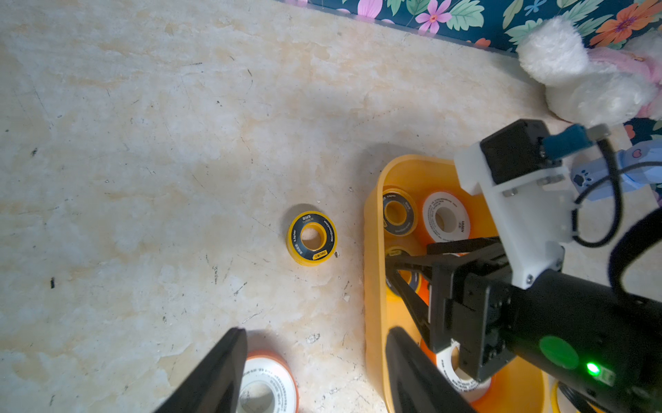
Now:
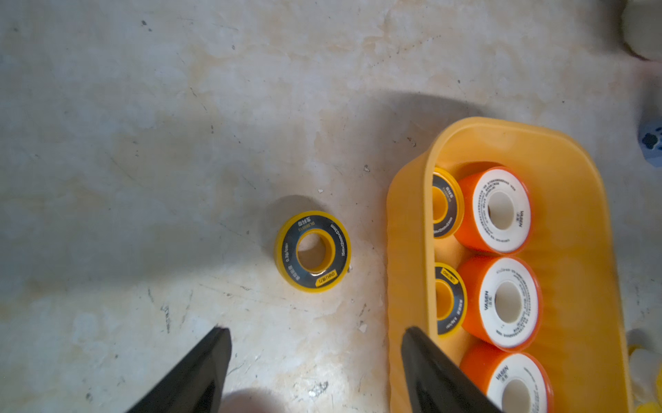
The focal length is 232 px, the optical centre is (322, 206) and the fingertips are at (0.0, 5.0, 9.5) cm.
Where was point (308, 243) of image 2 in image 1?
[309, 234]
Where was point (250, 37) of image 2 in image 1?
[278, 109]
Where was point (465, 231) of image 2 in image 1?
[420, 232]
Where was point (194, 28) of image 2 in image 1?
[246, 104]
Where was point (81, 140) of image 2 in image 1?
[177, 164]
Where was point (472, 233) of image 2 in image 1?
[424, 233]
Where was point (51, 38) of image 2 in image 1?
[168, 110]
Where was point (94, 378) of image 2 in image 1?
[169, 307]
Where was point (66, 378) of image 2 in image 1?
[152, 304]
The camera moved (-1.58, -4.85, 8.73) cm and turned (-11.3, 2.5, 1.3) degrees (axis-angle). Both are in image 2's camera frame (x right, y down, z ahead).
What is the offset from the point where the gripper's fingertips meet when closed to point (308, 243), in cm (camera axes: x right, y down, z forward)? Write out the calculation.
Same point in image 1: (309, 234)
Lens distortion: small
With the camera's turn undone = (309, 234) rotated by (11.3, -2.5, -1.3) degrees = (299, 188)
Parallax in y = 188 - 243 = -55 px
Pixels from centre = 188 - 206 = -18 px
Depth = (focal length * move down - pixels from centre * move ahead) / parallax = (232 * (-4.85) - (-18) * 8.73) / (-55) = (-1125.2 - (-157.14)) / (-55) = -968.06 / (-55) = 17.6 cm
Right of the camera ~ -1.1 cm
Down from the camera ~ 2.6 cm
Offset = (right, down, depth) - fingertips = (-1.1, 2.6, 17.6) - (0.0, 5.0, 9.5) = (-1.1, -2.4, 8.1) cm
Between the fingers? no
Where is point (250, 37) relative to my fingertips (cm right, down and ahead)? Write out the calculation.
Same point in image 1: (278, 109)
Lens distortion: small
With the camera's turn undone = (278, 109) rotated by (11.3, -2.5, -1.3) degrees = (259, 50)
Parallax in y = 50 - 37 = 13 px
Pixels from centre = 50 - 206 = -156 px
Depth = (focal length * move down - pixels from centre * move ahead) / parallax = (232 * (-4.85) - (-156) * 8.73) / 13 = (-1125.2 - (-1361.88)) / 13 = 236.68 / 13 = 18.2 cm
Right of the camera ~ -5.7 cm
Down from the camera ~ -12.5 cm
Offset = (right, down, depth) - fingertips = (-5.7, -12.5, 18.2) - (0.0, 5.0, 9.5) = (-5.7, -17.5, 8.7) cm
Between the fingers? no
